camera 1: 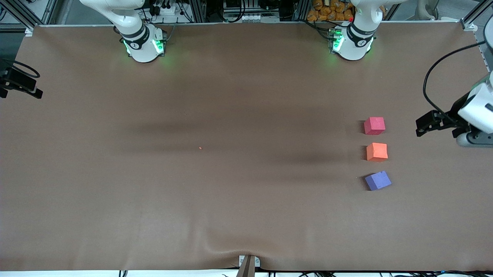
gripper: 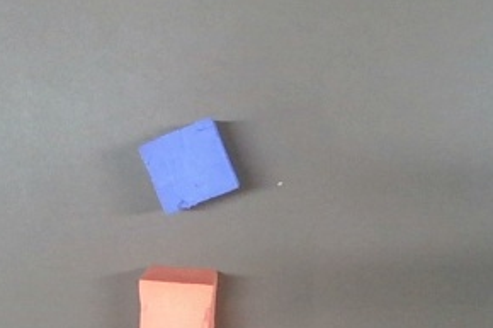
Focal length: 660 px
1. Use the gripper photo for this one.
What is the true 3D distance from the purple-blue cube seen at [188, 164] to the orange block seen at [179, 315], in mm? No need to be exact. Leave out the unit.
119
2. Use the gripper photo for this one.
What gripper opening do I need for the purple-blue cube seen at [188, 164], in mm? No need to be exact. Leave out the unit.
64
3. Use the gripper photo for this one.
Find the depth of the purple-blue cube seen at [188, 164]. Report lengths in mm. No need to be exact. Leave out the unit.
509
